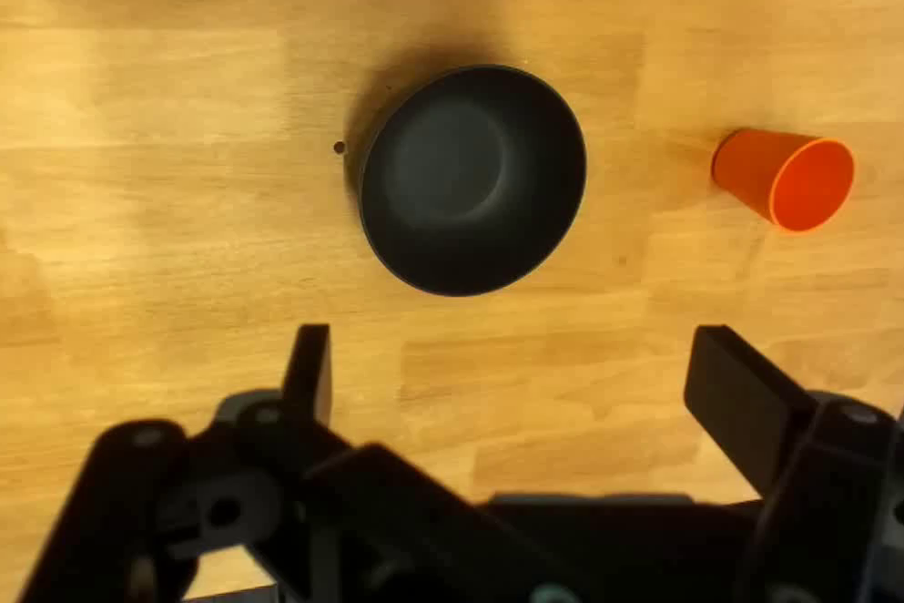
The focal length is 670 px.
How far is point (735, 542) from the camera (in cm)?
8.8
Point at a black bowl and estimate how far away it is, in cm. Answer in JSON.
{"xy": [459, 185], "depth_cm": 54.4}
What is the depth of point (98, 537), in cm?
8.6
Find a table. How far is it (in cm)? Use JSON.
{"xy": [77, 330], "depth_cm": 53.0}
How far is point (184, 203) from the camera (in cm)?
50.8
